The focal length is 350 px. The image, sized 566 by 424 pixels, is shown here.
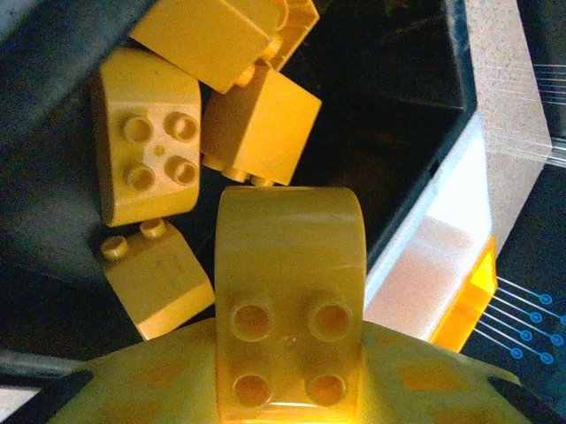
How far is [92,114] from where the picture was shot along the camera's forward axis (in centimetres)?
11.7

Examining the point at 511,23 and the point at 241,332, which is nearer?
the point at 241,332

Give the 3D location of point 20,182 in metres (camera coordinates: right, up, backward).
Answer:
(-0.086, 0.010, -0.112)

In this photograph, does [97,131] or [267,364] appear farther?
[97,131]

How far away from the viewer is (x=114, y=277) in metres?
0.127

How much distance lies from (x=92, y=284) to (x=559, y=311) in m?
0.724

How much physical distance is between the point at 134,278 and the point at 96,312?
0.023 meters

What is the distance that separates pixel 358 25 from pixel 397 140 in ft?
0.158

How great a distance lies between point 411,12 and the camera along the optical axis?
4.40 inches

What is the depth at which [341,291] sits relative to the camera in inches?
3.05

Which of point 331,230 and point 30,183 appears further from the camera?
point 30,183

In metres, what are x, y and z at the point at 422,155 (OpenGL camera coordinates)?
(0.056, 0.022, -0.137)

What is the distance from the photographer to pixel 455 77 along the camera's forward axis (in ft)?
0.406

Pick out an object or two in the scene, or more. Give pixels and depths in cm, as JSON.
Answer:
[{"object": "yellow brick", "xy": [287, 292], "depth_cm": 7.7}]

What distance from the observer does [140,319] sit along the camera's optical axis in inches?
4.94

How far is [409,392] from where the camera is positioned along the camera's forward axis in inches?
2.26

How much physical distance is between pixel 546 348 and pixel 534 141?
1.175ft

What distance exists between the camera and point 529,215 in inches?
25.14
